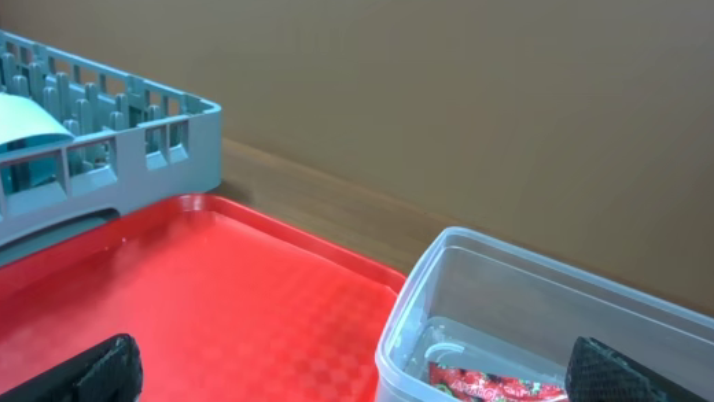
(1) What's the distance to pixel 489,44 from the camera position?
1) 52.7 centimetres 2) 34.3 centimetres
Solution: 1) 52.7 centimetres
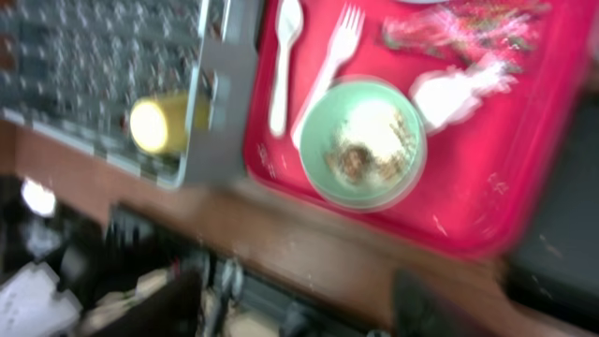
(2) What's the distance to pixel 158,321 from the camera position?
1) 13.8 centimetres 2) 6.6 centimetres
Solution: 2) 6.6 centimetres
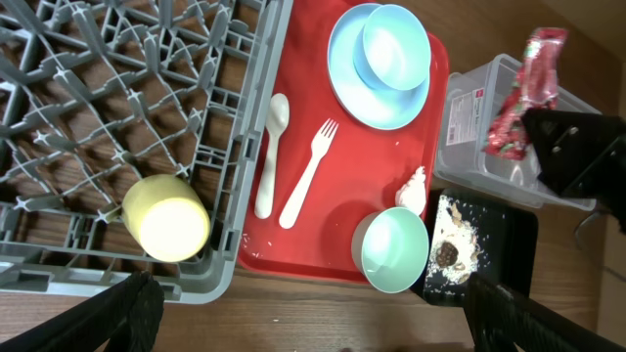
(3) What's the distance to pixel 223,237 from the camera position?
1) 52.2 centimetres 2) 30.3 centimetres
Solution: 2) 30.3 centimetres
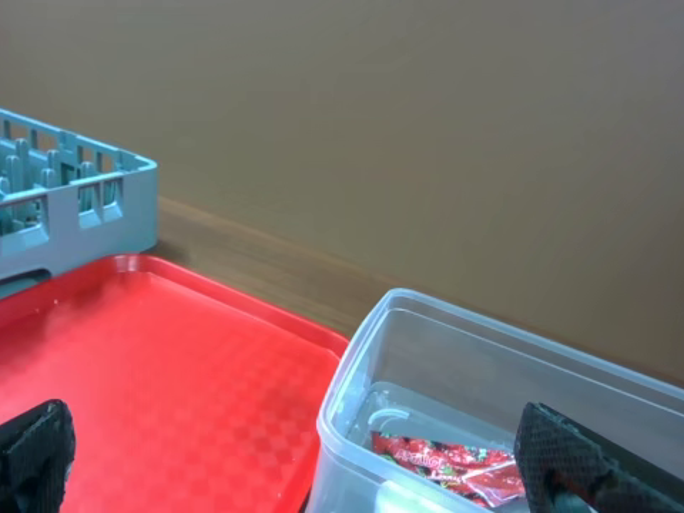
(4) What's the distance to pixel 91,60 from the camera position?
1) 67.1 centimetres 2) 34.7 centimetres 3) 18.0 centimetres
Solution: 1) 67.1 centimetres
